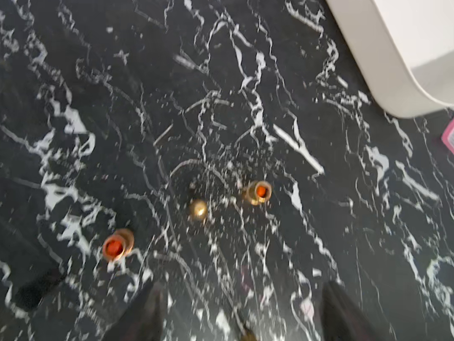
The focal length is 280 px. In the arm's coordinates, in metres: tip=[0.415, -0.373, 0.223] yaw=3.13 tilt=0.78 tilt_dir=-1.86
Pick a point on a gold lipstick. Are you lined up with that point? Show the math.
Gold lipstick: pixel (259, 193)
Going straight down, the gripper lands at: (192, 247)
Error right in the picture ≈ 0.058 m
Error up in the picture ≈ 0.049 m
Picture right, in the arm's axes = (cos(yaw), sin(yaw)) = (cos(3.13), sin(3.13)) = (-1.000, 0.012)
Picture up, in the arm's axes = (-sin(yaw), cos(yaw)) = (-0.012, -1.000)
Move = error right × picture right + error up × picture up = 0.058 × (-1.000, 0.012) + 0.049 × (-0.012, -1.000) = (-0.059, -0.048) m
New position = tip + move = (0.415, -0.373) + (-0.059, -0.048) = (0.356, -0.421) m
Distance to move = √((-0.059)² + (-0.048)²) = 0.076 m
Lined up (within 0.02 m)? 0.076 ≥ 0.02, so no
